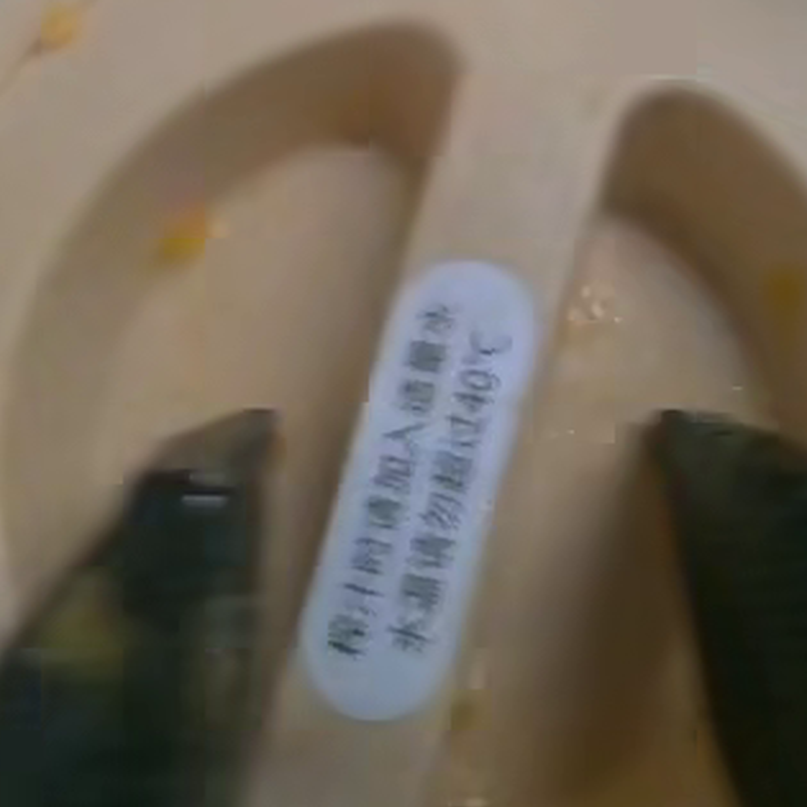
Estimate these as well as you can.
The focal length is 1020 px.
Operator: How far back from the lens is the lid at column 467, row 149?
Robot: roughly 9.2 centimetres
Operator: How far back from the lens is the white sticker?
Robot: roughly 8.4 centimetres
Operator: Not the length, the width: how wide is the white sticker?
Robot: roughly 1.2 centimetres
Operator: How long do you think the white sticker is?
Robot: roughly 4.0 centimetres
